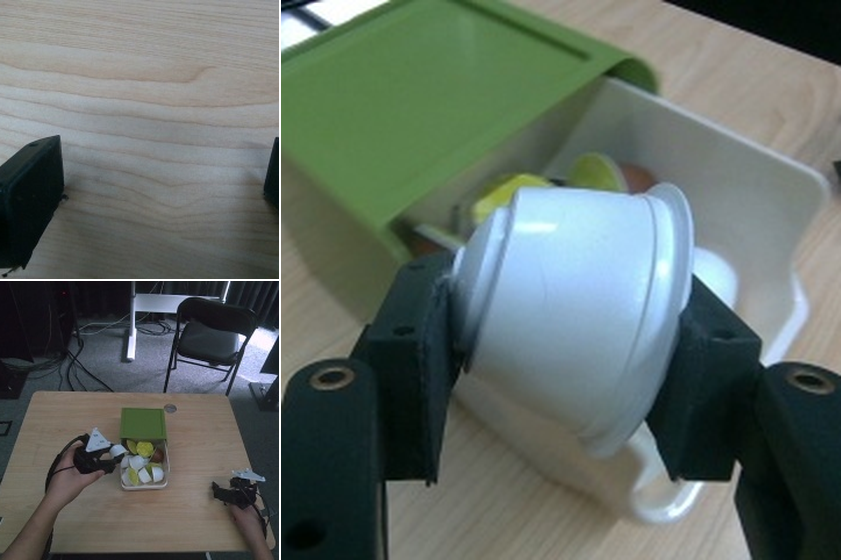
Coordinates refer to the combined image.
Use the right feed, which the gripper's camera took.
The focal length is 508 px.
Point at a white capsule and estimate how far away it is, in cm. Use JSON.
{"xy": [576, 313], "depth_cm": 8.1}
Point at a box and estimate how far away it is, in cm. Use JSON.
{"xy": [756, 185], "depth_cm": 21.6}
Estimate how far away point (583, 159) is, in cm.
24.1
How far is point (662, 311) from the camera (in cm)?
8.1
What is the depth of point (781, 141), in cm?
37.8
